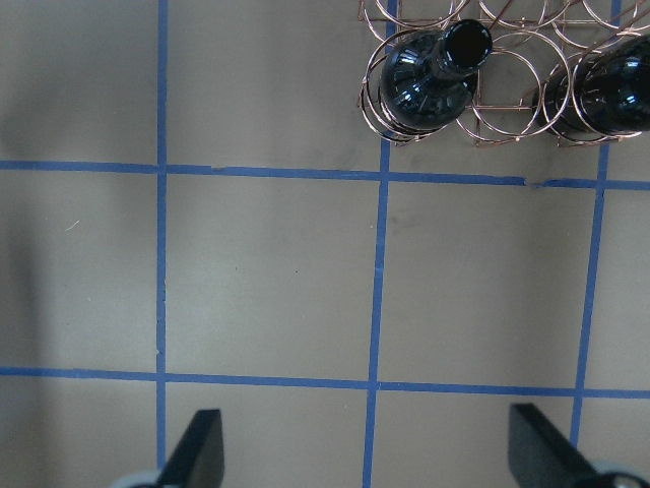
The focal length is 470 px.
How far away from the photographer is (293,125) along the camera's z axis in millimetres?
514

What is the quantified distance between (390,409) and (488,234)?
232mm

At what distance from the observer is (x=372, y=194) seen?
522 mm

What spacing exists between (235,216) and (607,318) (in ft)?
1.445

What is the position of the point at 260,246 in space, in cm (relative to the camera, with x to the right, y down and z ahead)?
(-8.0, 0.6, 53.0)

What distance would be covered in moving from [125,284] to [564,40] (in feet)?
1.794

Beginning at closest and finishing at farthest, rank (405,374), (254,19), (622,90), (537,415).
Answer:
(537,415) → (622,90) → (254,19) → (405,374)

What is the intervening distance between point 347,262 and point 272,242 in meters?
0.088

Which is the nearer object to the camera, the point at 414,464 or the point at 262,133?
the point at 262,133

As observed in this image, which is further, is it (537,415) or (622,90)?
(622,90)

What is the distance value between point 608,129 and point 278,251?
339 mm

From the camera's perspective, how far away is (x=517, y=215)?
52.3cm

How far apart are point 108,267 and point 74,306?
61 mm

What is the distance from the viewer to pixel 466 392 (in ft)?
1.798

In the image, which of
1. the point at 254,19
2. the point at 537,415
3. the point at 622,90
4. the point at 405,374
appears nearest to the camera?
the point at 537,415

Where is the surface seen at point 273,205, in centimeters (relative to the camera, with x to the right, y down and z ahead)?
(-6.4, -3.9, 52.4)

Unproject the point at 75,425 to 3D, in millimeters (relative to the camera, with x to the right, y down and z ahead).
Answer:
(-304, 220, 557)

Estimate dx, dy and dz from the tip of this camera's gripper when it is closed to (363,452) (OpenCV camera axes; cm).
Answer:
(2.7, 19.2, 39.9)

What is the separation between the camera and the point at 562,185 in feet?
1.702

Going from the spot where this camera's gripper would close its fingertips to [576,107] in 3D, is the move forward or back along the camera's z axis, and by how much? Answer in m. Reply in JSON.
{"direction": "forward", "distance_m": 0.236}

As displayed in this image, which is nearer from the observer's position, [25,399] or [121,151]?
[121,151]

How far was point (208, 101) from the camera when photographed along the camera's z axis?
1.676 ft

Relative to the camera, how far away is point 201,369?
548 millimetres

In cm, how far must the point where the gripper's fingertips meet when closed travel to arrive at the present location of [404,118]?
25.6

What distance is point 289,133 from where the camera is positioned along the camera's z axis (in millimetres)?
515

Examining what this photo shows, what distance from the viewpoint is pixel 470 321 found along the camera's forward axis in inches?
21.19

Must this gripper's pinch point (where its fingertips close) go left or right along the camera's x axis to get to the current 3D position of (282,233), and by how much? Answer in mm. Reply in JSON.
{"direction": "left", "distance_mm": 65}
